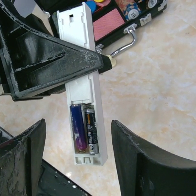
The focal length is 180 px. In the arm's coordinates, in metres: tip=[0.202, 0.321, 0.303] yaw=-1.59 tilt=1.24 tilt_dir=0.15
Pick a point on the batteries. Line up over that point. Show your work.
Batteries: pixel (85, 128)
Where the gripper would land: (87, 127)
Gap right in the picture ≈ -0.003 m
Gap up in the picture ≈ -0.001 m
Picture right, in the arm's axes = (cos(yaw), sin(yaw)) = (cos(-1.59), sin(-1.59)) = (-0.019, -1.000)
Picture up, in the arm's axes = (-sin(yaw), cos(yaw)) = (1.000, -0.019)
Move = gap right · picture right + gap up · picture up = -0.003 · (-0.019, -1.000) + (-0.001) · (1.000, -0.019) = (-0.001, 0.003) m
New position = tip + move = (0.202, 0.321) + (-0.001, 0.003) = (0.201, 0.324) m
Distance to move = √((-0.001)² + 0.003²) = 0.003 m
Already lined up (within 0.02 m)? 0.003 < 0.02, so yes
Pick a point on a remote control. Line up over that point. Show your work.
Remote control: pixel (83, 87)
Where the gripper would land: (87, 127)
Gap right in the picture ≈ 0.002 m
Gap up in the picture ≈ 0.034 m
Picture right, in the arm's axes = (cos(yaw), sin(yaw)) = (cos(-1.59), sin(-1.59)) = (-0.019, -1.000)
Picture up, in the arm's axes = (-sin(yaw), cos(yaw)) = (1.000, -0.019)
Move = gap right · picture right + gap up · picture up = 0.002 · (-0.019, -1.000) + 0.034 · (1.000, -0.019) = (0.034, -0.003) m
New position = tip + move = (0.202, 0.321) + (0.034, -0.003) = (0.236, 0.318) m
Distance to move = √(0.034² + (-0.003)²) = 0.034 m
Already lined up (within 0.02 m)? 0.034 ≥ 0.02, so no
